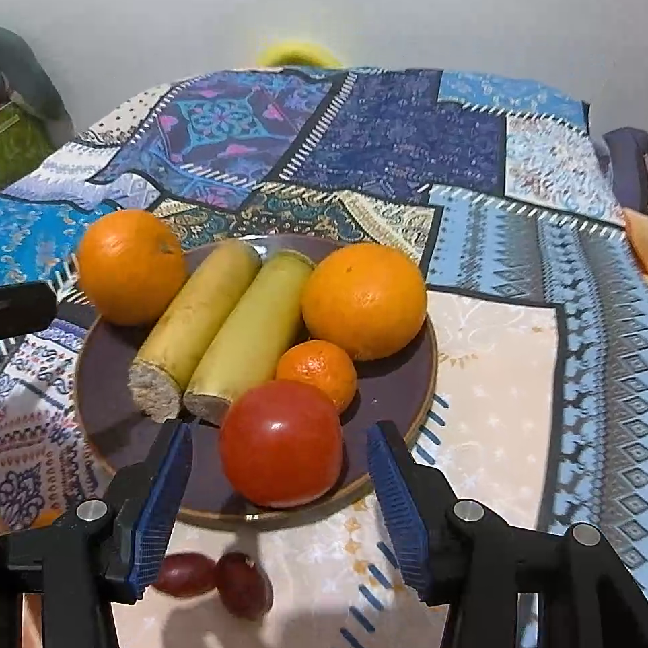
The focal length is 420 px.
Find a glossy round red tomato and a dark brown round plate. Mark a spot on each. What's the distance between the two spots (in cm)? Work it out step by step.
Glossy round red tomato: pixel (279, 441), depth ≈ 13.7 cm
Dark brown round plate: pixel (395, 387), depth ≈ 19.7 cm
Offset across the image ≈ 5.8 cm
Depth offset = 19.7 − 13.7 = 6.0 cm
Distance = √(offset across the image² + depth offset²) = √(5.8² + 6.0²) = 8.3 cm
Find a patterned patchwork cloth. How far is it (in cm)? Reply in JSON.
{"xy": [474, 174], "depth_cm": 33.3}
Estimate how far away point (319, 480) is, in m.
0.141
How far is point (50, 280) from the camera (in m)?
0.289
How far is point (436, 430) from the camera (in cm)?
18.4
